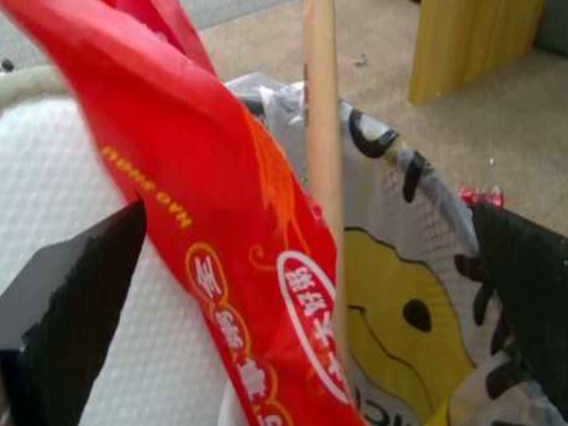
pixel (x=39, y=205) vs pixel (x=506, y=173) nearer	pixel (x=39, y=205)
the white slipper located at (x=21, y=191) depth	5 inches
depth of pixel (x=274, y=12)	47 inches
pixel (x=456, y=103) distance to camera	33 inches
pixel (x=29, y=132) depth estimate	5 inches
front-most of pixel (x=459, y=173), pixel (x=207, y=20)	pixel (x=459, y=173)
direct distance the white slipper located at (x=21, y=191)–pixel (x=274, y=12)	46 inches
